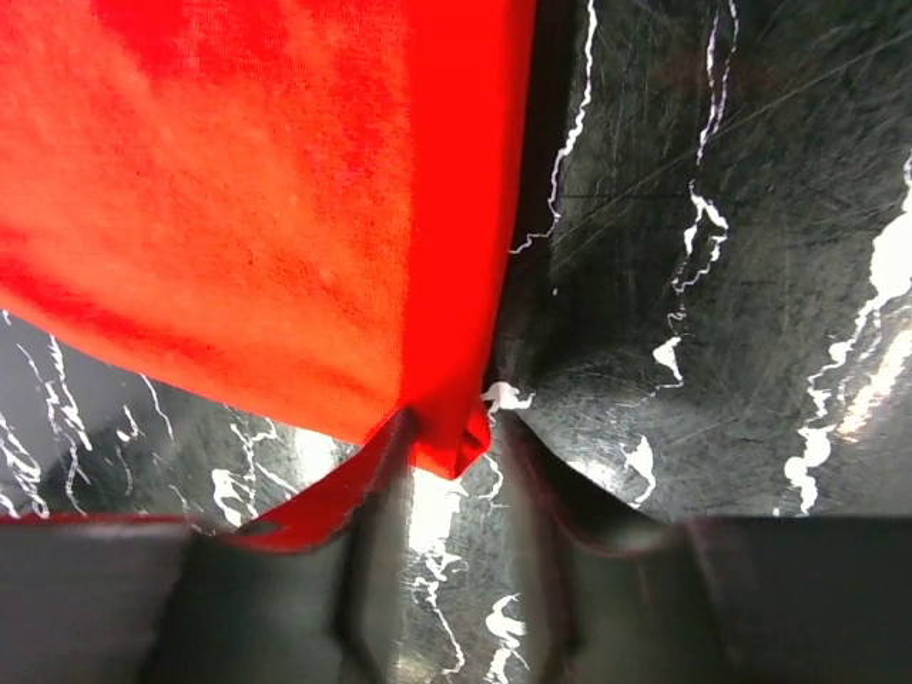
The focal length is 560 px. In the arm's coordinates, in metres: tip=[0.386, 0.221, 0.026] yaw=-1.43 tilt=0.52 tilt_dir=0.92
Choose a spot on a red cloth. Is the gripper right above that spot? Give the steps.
Red cloth: at (258, 193)
Going straight down, the gripper lands at: (457, 417)
Offset right in the picture ~ -0.061 m
Offset up in the picture ~ 0.054 m
Picture right, in the arm's axes = (cos(yaw), sin(yaw)) = (cos(-1.43), sin(-1.43)) = (0.140, -0.990)
Picture up, in the arm's axes = (-sin(yaw), cos(yaw)) = (0.990, 0.140)
Move = offset right * picture right + offset up * picture up = -0.061 * (0.140, -0.990) + 0.054 * (0.990, 0.140) = (0.045, 0.068) m
New position = tip + move = (0.386, 0.221) + (0.045, 0.068) = (0.431, 0.289) m
Distance to move = sqrt(0.045**2 + 0.068**2) = 0.082 m
Lined up (within 0.02 m)? 0.082 >= 0.02, so no
